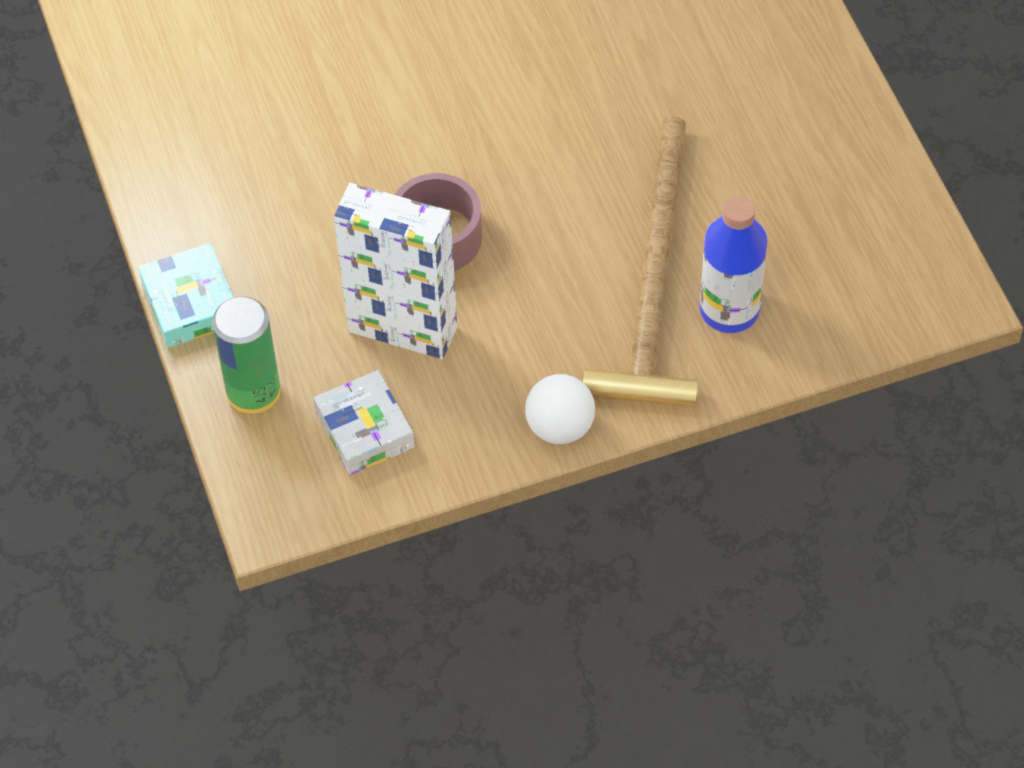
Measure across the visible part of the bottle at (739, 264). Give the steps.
True span ≈ 5.9 cm
Opposite edges: (703, 261), (764, 267)
Span in the image = sqrt((764 - 703)^2 + (267 - 261)^2) = 61 px
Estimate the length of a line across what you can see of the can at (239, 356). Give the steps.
True span ≈ 5.2 cm
Opposite edges: (219, 360), (273, 350)
Span in the image = sqrt((273 - 219)^2 + (360 - 350)^2) = 55 px
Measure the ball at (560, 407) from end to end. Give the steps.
True span ≈ 6.5 cm
Opposite edges: (535, 433), (584, 384)
Span in the image = sqrt((584 - 535)^2 + (433 - 384)^2) = 69 px
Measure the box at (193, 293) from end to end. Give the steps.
True span ≈ 7.7 cm
Opposite edges: (152, 307), (226, 282)
Span in the image = sqrt((226 - 152)^2 + (307 - 282)^2) = 78 px
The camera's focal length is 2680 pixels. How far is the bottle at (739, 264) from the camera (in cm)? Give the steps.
Depth = focal length * true span / span in the image = 2680 * 5.9 / 61 = 259.2 cm
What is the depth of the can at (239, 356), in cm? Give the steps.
Depth = focal length * true span / span in the image = 2680 * 5.2 / 55 = 253.4 cm
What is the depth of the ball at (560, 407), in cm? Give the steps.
Depth = focal length * true span / span in the image = 2680 * 6.5 / 69 = 252.5 cm
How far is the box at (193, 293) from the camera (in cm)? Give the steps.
Depth = focal length * true span / span in the image = 2680 * 7.7 / 78 = 264.6 cm
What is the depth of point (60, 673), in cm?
334.7
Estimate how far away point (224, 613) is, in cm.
338.8
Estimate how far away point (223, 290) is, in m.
2.642
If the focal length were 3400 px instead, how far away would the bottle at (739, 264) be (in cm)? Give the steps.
Depth = focal length * true span / span in the image = 3400 * 5.9 / 61 = 328.9 cm
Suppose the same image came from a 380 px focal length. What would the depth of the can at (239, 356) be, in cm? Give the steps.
Depth = focal length * true span / span in the image = 380 * 5.2 / 55 = 35.9 cm
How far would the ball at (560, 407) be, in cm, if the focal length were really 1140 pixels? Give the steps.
Depth = focal length * true span / span in the image = 1140 * 6.5 / 69 = 107.4 cm
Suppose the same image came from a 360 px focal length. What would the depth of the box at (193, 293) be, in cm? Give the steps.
Depth = focal length * true span / span in the image = 360 * 7.7 / 78 = 35.5 cm
